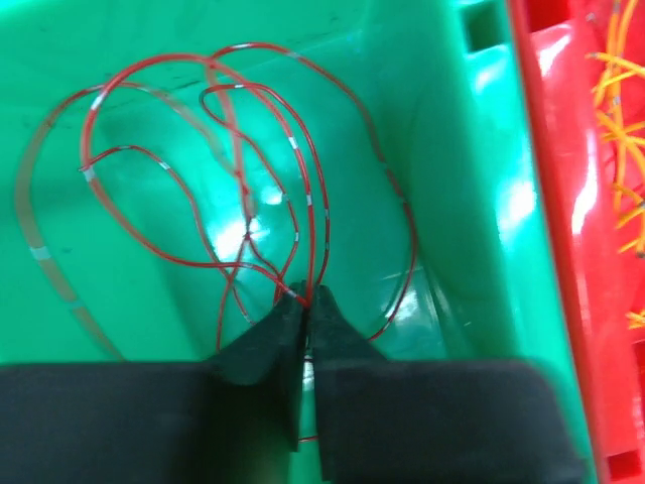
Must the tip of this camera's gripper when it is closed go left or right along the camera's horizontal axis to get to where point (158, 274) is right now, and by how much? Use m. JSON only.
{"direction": "left", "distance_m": 0.058}

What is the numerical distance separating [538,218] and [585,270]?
0.01 m

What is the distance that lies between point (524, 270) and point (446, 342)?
0.09 m

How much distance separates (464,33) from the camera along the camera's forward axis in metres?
0.07

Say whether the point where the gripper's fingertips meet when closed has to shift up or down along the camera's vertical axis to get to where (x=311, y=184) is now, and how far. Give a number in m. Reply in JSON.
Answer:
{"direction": "up", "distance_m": 0.039}

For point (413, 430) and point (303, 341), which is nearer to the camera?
point (413, 430)

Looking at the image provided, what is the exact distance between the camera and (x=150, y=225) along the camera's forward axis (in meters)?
0.15

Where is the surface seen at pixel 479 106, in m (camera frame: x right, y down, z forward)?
(0.027, -0.025, 0.068)

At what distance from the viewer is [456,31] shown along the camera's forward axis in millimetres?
68

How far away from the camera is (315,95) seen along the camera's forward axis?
0.14m

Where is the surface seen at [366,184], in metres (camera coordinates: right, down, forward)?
(0.015, -0.023, 0.144)

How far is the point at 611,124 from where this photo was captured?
0.454 ft

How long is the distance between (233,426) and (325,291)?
0.282 feet

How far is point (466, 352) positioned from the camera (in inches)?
5.02

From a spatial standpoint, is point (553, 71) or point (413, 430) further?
point (553, 71)

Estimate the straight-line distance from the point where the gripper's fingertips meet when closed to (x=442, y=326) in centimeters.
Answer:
5.3

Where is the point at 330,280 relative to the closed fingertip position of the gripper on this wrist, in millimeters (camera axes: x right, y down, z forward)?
(8, -3, 3)

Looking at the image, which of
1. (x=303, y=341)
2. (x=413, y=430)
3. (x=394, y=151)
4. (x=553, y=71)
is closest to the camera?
(x=413, y=430)

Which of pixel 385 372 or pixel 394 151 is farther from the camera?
pixel 394 151

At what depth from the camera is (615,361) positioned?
0.07m

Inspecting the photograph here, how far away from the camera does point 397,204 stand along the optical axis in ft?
0.48

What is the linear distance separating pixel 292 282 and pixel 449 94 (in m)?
0.10

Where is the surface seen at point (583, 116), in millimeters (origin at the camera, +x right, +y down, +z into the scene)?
(43, -22, 65)

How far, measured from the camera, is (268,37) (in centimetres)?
12.3

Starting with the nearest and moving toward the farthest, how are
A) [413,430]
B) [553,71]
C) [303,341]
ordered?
[413,430] → [553,71] → [303,341]

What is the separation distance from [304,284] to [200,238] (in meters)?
0.04
